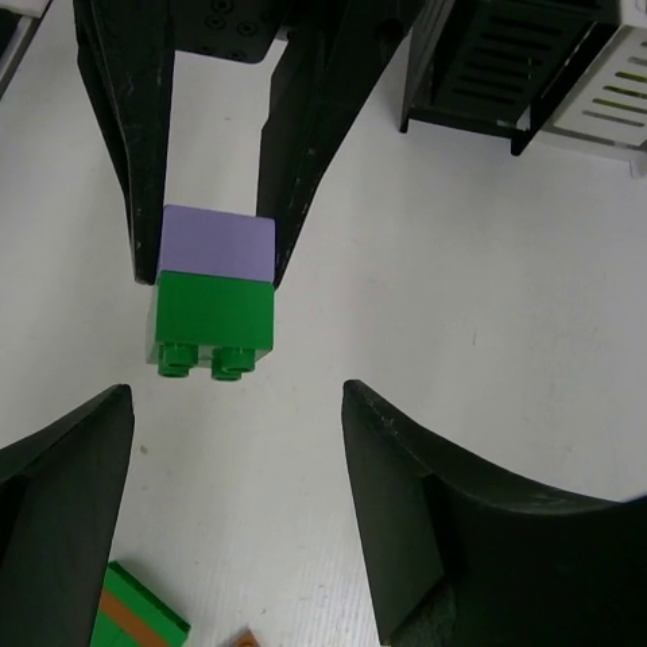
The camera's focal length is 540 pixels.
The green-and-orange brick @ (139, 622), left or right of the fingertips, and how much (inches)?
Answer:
Left by 2.4 inches
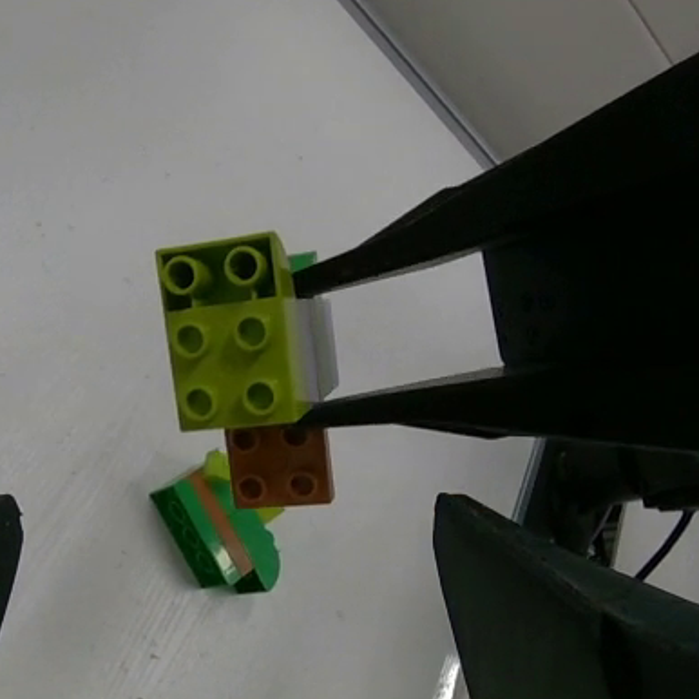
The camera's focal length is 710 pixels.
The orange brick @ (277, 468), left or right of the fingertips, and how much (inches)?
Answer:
Right by 0.6 inches
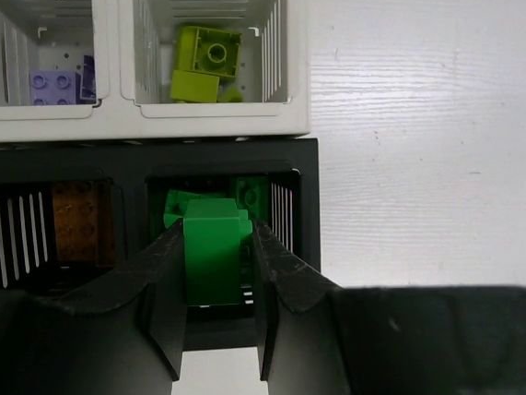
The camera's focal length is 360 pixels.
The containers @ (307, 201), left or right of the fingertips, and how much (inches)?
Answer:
Right by 1.7 inches
